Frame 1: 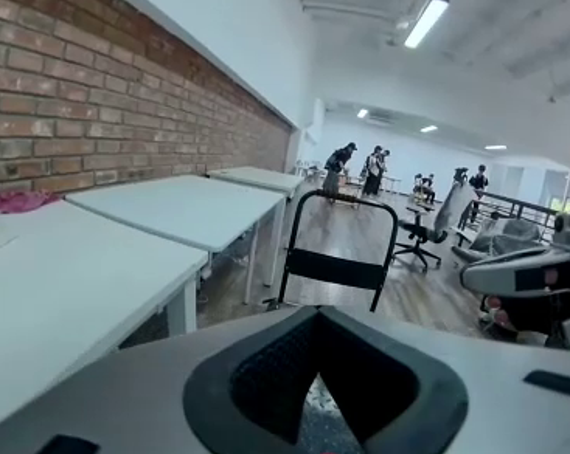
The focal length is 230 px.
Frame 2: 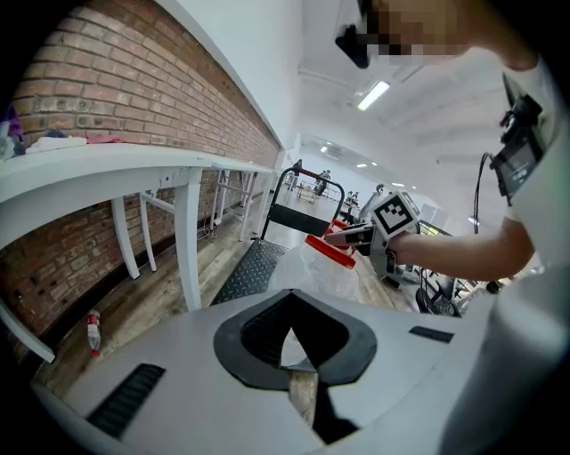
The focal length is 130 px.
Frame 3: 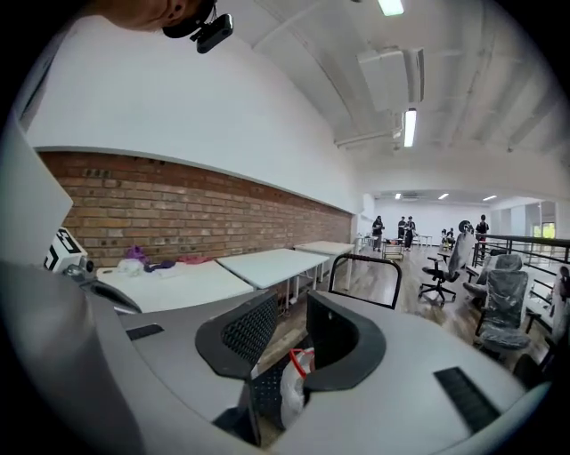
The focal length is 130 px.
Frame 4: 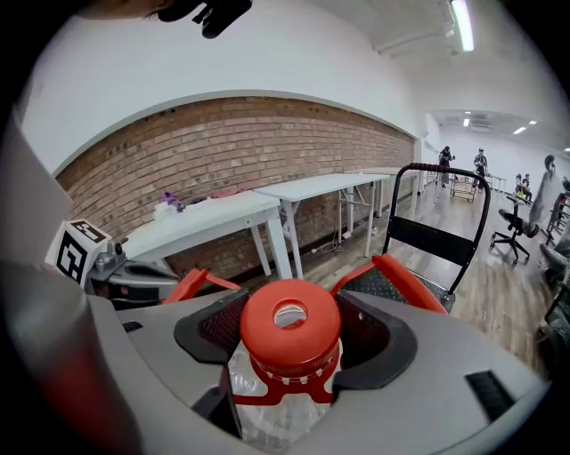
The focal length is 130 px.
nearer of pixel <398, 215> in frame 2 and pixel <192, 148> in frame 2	pixel <398, 215> in frame 2
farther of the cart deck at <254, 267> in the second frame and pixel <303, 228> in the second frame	pixel <303, 228> in the second frame
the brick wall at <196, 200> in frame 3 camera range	0.86 m
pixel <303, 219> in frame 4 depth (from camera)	1.28 m
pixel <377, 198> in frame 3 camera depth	4.47 m
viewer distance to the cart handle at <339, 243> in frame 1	2.78 m
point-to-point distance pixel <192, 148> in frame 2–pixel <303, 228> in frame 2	1.06 m
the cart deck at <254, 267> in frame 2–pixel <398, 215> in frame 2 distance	0.81 m
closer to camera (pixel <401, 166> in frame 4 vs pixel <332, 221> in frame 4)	pixel <332, 221> in frame 4
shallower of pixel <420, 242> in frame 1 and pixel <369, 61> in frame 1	pixel <420, 242> in frame 1
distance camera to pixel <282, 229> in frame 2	1.97 m
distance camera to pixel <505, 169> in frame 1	3.56 m
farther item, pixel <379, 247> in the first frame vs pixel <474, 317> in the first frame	pixel <379, 247> in the first frame
